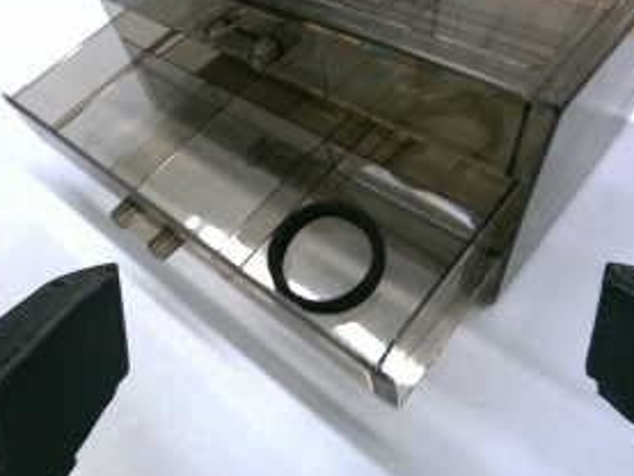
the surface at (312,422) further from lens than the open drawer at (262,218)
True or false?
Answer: False
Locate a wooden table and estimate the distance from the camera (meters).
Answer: There isn't a wooden table in this view.
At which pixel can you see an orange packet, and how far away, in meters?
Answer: There isn't an orange packet in this view.
